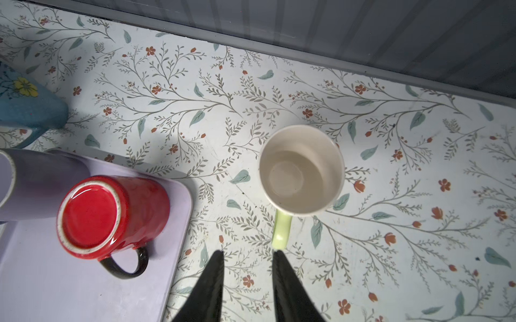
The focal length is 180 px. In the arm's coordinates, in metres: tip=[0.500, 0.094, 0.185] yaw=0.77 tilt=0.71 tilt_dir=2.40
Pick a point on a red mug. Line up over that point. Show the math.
Red mug: at (113, 212)
Spot straight below the gripper: (252, 225)
Gap right in the image ≈ -0.144 m
Gap up in the image ≈ 0.020 m
Image right, in the arm's axes = (cos(yaw), sin(yaw)) = (cos(0.77), sin(0.77)) = (0.718, 0.696)
Image up, in the arm's axes = (-sin(yaw), cos(yaw)) = (-0.696, 0.718)
Move = gap right × image right + gap up × image up = -0.144 × (0.718, 0.696) + 0.020 × (-0.696, 0.718) = (-0.117, -0.086) m
Goal = tip + move = (0.500, 0.094) + (-0.117, -0.086) = (0.383, 0.008) m
Length of the move = √((-0.117)² + (-0.086)²) = 0.145 m
Lined up before moving (within 0.02 m)? 0.145 ≥ 0.02, so no
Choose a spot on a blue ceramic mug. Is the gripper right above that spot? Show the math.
Blue ceramic mug: at (42, 113)
Spot straight below the gripper: (252, 225)
Gap right in the image ≈ -0.314 m
Gap up in the image ≈ 0.154 m
Image right, in the arm's axes = (cos(yaw), sin(yaw)) = (cos(0.77), sin(0.77)) = (0.718, 0.696)
Image up, in the arm's axes = (-sin(yaw), cos(yaw)) = (-0.696, 0.718)
Move = gap right × image right + gap up × image up = -0.314 × (0.718, 0.696) + 0.154 × (-0.696, 0.718) = (-0.333, -0.108) m
Goal = tip + move = (0.500, 0.094) + (-0.333, -0.108) = (0.167, -0.014) m
Length of the move = √((-0.333)² + (-0.108)²) = 0.350 m
Lined up (within 0.02 m)? 0.350 ≥ 0.02, so no
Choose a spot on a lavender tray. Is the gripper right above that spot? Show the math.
Lavender tray: at (54, 286)
Spot straight below the gripper: (252, 225)
Gap right in the image ≈ -0.286 m
Gap up in the image ≈ -0.079 m
Image right, in the arm's axes = (cos(yaw), sin(yaw)) = (cos(0.77), sin(0.77)) = (0.718, 0.696)
Image up, in the arm's axes = (-sin(yaw), cos(yaw)) = (-0.696, 0.718)
Move = gap right × image right + gap up × image up = -0.286 × (0.718, 0.696) + (-0.079) × (-0.696, 0.718) = (-0.150, -0.256) m
Goal = tip + move = (0.500, 0.094) + (-0.150, -0.256) = (0.350, -0.162) m
Length of the move = √((-0.150)² + (-0.256)²) = 0.297 m
Lined up (within 0.02 m)? 0.297 ≥ 0.02, so no
